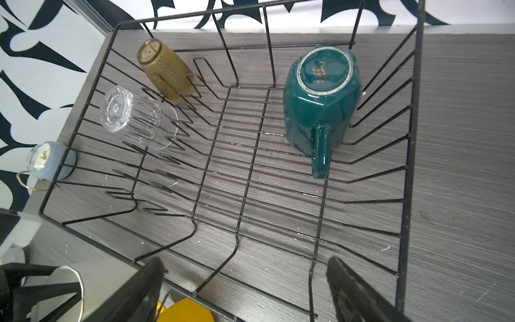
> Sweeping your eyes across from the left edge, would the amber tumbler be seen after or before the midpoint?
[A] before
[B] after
A
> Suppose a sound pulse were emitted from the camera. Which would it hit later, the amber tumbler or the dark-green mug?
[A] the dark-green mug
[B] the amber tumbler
B
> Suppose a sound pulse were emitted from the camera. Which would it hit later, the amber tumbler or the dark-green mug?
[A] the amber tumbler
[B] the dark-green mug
A
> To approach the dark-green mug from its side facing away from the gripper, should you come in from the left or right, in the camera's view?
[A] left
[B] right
B
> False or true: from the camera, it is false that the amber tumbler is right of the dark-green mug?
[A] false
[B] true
B
